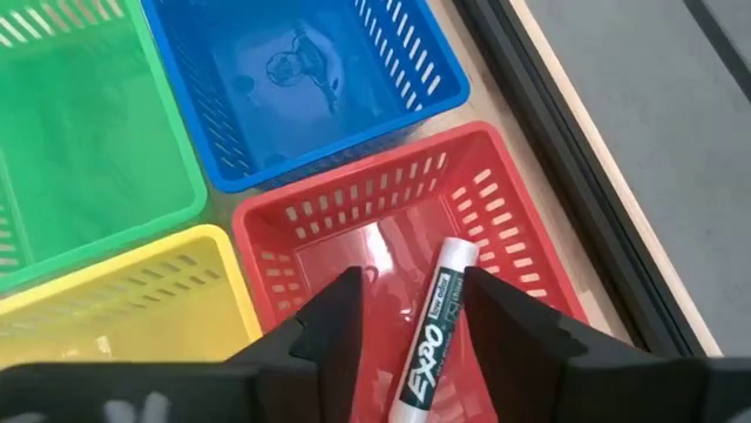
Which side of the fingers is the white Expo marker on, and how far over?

right: 14mm

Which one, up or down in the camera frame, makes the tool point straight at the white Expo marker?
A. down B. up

A. down

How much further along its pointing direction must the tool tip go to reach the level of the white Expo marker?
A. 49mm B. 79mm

A. 49mm

